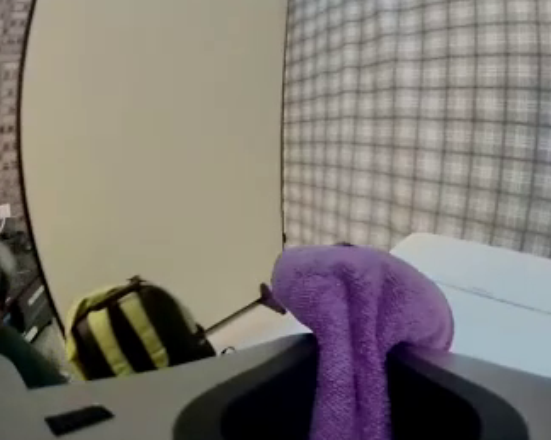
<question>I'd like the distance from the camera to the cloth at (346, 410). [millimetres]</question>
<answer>about 84mm</answer>
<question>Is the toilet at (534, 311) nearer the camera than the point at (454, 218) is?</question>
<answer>yes</answer>
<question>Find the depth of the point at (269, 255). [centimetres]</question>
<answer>about 117.2cm</answer>
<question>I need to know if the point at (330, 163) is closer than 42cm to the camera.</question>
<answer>no</answer>
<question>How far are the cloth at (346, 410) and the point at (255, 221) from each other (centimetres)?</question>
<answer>about 102.5cm</answer>
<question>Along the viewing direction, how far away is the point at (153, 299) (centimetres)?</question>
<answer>about 56.5cm</answer>
